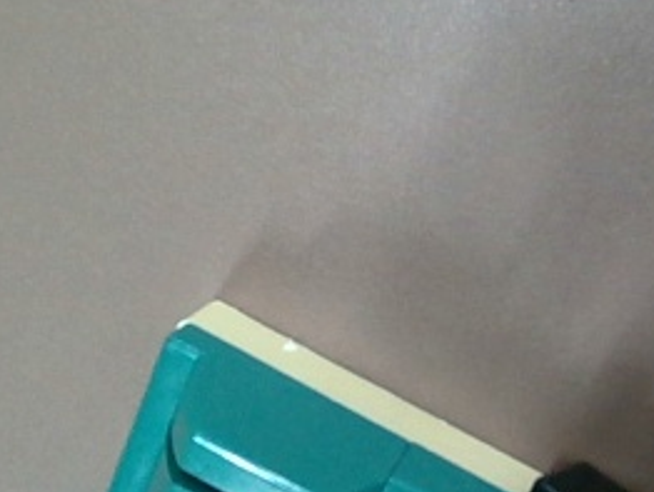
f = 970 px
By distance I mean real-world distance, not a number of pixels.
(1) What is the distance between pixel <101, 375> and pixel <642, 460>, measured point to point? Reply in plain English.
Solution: The 3D distance between pixel <101, 375> and pixel <642, 460> comes to 5 in.
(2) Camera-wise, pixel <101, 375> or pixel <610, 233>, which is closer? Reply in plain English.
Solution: Depth-wise, of pixel <101, 375> and pixel <610, 233>, the nearer is pixel <610, 233>.
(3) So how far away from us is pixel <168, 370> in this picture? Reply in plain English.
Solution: Pixel <168, 370> sits 8 in from the camera.
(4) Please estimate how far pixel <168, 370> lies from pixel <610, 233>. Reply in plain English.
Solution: The distance of pixel <168, 370> from pixel <610, 233> is about 4 in.
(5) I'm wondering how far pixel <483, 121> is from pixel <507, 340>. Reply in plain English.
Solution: distance from pixel <507, 340> to pixel <483, 121> is roughly 2 in
